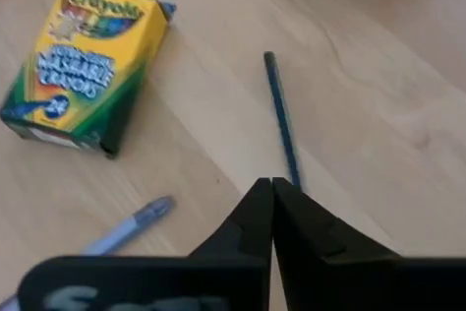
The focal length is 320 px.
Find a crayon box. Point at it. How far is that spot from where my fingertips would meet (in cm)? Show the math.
Where the fingertips would meet: at (269, 189), depth ~ 10.9 cm
Crayon box: at (74, 91), depth ~ 19.0 cm
Forward = object depth - fingertip depth = 19.0 - 10.9 = 8.1 cm
Right of the fingertips ~ -10.9 cm
Down from the fingertips ~ -4.5 cm
Total distance = sqrt(forward**2 + right**2 + down**2) = sqrt(8.1**2 + (-10.9)**2 + (-4.5)**2) = 14.3 cm
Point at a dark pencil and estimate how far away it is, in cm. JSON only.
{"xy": [268, 55], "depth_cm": 21.0}
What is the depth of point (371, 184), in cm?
17.8
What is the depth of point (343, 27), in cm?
21.0
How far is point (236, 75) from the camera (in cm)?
20.8
